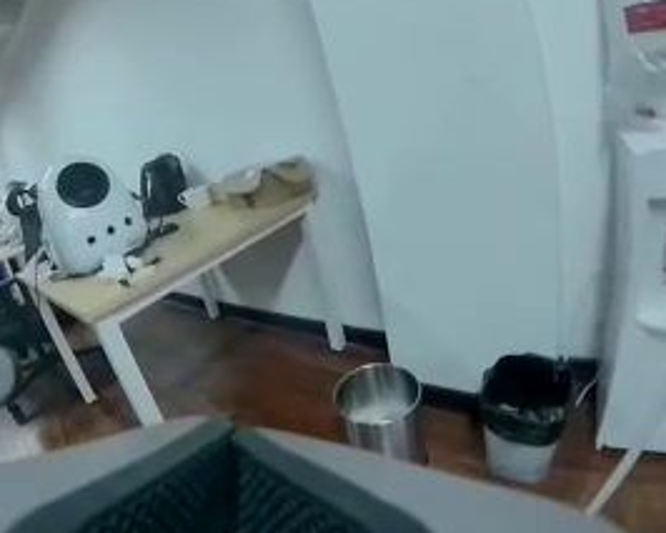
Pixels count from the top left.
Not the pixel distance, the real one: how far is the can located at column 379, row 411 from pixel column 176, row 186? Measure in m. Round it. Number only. 1.4
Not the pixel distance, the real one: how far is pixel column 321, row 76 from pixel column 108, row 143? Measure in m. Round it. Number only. 1.8
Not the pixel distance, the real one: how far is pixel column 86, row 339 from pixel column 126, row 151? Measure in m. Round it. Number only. 1.3
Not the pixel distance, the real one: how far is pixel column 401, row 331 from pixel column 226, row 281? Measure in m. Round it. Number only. 1.2
